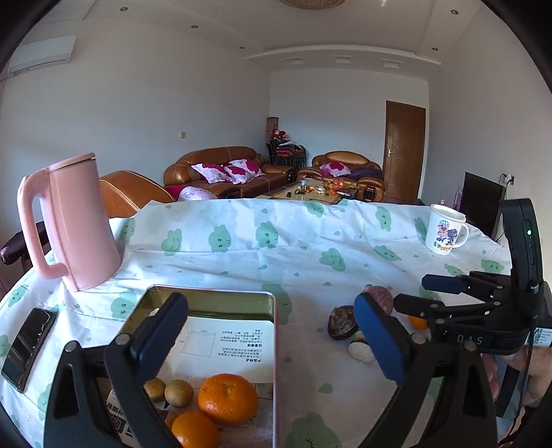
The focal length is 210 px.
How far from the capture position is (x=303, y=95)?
3.85 m

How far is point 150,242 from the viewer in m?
0.38

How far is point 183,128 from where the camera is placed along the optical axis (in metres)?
2.51

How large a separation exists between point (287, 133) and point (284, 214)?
453.8cm

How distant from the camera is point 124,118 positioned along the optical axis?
5.514 feet

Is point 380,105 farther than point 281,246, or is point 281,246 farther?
point 380,105

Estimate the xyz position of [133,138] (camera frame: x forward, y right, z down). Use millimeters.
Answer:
(1880, -1586, -1138)

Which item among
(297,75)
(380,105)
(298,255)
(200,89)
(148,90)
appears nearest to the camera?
(298,255)

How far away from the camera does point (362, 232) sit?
0.44 meters

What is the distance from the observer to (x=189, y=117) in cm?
253.2

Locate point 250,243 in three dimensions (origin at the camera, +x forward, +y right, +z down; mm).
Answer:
(406, -38, 14)

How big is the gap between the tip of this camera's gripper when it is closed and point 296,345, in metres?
0.12

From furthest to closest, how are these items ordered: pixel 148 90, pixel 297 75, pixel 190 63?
1. pixel 297 75
2. pixel 190 63
3. pixel 148 90

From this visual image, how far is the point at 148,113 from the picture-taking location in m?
1.94

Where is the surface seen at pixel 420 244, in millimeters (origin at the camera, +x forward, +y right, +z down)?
(418, 364, 21)

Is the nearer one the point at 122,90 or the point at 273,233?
the point at 273,233

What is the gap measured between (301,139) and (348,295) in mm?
4594

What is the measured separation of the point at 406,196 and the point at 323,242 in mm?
4364

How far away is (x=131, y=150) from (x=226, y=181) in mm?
1251

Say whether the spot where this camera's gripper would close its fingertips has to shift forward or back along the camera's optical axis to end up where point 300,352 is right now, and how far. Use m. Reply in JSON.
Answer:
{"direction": "forward", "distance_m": 0.065}

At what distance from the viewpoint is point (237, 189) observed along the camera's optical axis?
2.42 m

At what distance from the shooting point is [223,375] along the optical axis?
0.455 ft

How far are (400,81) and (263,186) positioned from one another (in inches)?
146.47

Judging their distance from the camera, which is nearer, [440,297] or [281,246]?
[440,297]

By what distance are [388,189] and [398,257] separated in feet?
13.88

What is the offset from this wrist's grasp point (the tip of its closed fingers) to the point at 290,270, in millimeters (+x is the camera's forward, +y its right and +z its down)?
(201, 32, 20)

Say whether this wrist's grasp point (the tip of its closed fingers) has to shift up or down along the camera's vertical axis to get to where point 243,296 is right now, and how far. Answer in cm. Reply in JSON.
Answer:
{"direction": "down", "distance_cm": 3.0}
